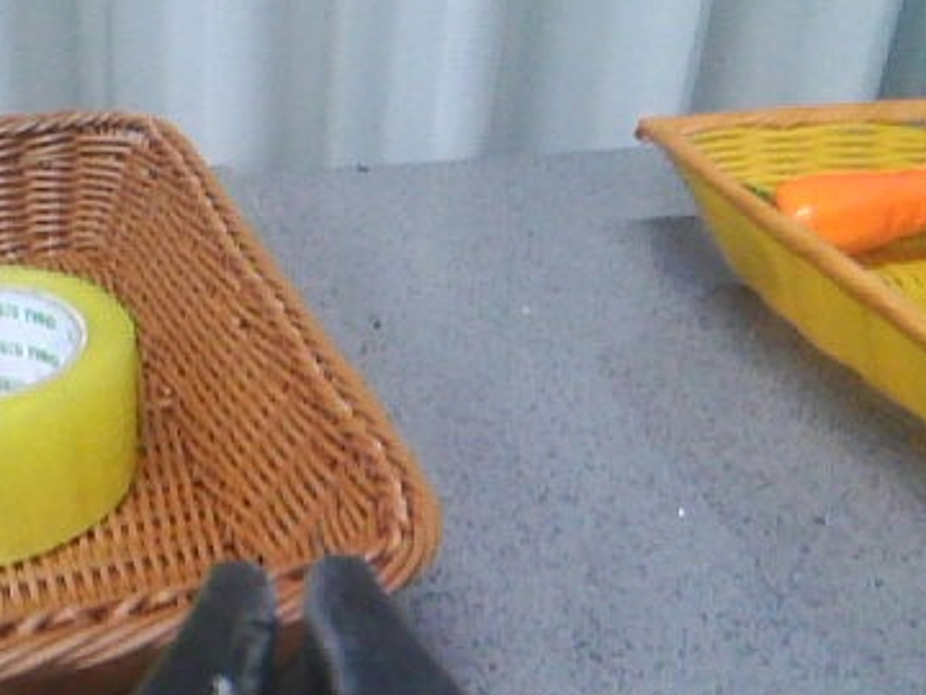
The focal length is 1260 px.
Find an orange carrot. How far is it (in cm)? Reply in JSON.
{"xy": [857, 209], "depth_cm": 56.8}
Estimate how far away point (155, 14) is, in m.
0.693
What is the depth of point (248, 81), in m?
0.718
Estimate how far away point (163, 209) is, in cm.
50.9
